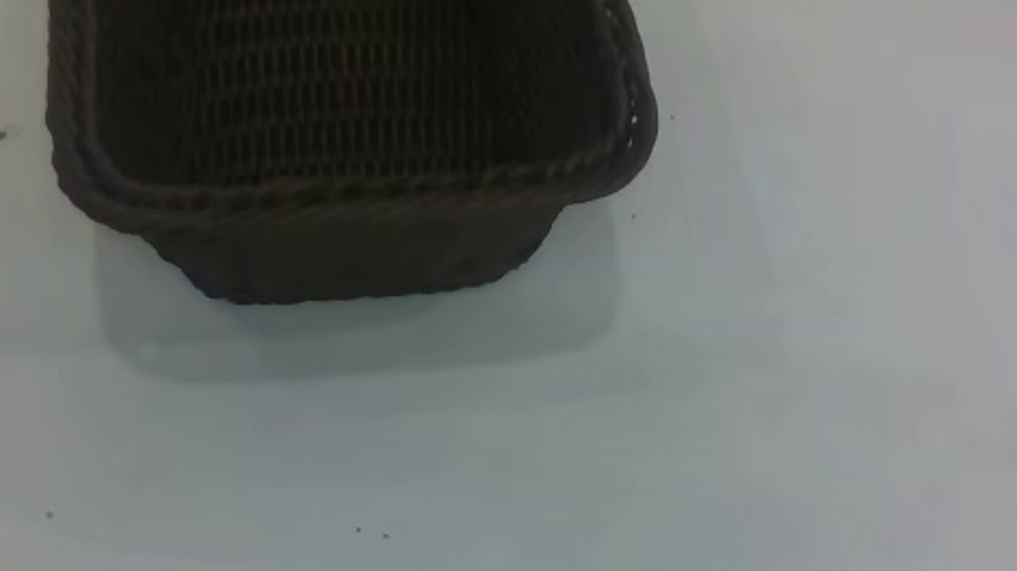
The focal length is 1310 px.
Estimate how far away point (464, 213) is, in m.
0.41
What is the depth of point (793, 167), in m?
0.57
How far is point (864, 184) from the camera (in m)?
0.56
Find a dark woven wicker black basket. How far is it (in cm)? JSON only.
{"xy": [362, 187], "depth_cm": 41.0}
